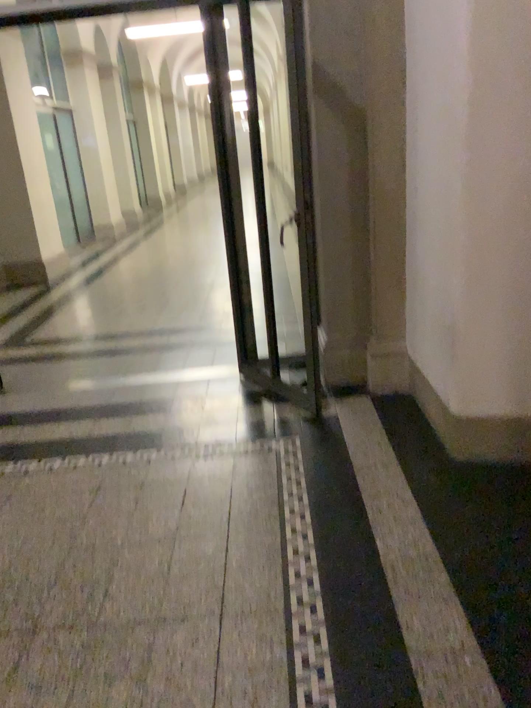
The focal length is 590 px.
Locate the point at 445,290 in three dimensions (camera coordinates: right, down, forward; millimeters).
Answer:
(754, -233, 2457)

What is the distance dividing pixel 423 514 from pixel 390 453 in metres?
0.46

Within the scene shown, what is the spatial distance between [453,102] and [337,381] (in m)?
1.72

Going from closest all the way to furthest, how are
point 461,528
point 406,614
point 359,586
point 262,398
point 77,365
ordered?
1. point 406,614
2. point 359,586
3. point 461,528
4. point 262,398
5. point 77,365

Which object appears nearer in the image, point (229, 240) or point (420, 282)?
point (420, 282)

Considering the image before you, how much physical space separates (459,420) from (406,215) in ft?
3.49

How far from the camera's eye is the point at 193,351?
4.13m

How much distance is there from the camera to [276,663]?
1.65 metres

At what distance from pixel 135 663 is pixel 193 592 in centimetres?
30

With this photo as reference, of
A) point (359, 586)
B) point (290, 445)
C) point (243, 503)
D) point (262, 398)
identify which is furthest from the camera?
point (262, 398)

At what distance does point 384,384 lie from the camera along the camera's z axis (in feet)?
11.0

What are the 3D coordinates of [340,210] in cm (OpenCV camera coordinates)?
(42, -75, 324)

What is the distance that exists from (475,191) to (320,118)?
113 centimetres

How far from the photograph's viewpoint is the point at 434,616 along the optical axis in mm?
1754

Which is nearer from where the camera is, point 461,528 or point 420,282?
point 461,528

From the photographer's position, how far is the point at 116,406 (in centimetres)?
341

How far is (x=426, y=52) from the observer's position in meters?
2.47

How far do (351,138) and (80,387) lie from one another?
2.20m

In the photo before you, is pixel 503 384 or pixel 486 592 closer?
pixel 486 592

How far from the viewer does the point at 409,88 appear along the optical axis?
8.79ft

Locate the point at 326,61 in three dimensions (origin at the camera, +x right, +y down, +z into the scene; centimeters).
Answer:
(31, -142, 293)

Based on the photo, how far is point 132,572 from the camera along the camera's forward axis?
81.0 inches

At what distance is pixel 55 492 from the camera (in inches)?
103
